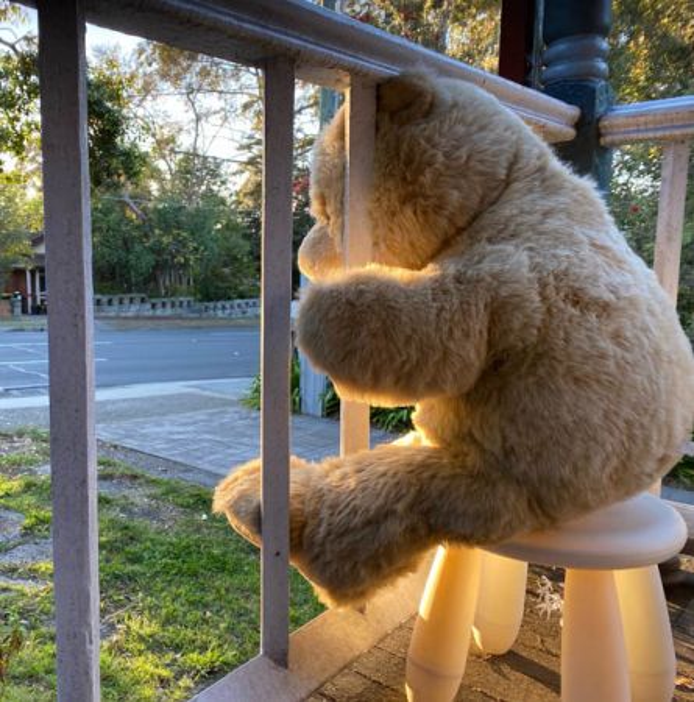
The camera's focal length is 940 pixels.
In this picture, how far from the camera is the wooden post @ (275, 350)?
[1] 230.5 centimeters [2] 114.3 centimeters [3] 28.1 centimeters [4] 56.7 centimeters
2
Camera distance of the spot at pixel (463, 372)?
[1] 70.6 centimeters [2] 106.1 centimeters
2
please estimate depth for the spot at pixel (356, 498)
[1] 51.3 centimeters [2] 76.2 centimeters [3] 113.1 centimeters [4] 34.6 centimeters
3
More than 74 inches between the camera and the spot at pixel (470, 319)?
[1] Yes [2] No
2
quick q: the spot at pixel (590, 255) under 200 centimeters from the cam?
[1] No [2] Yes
2
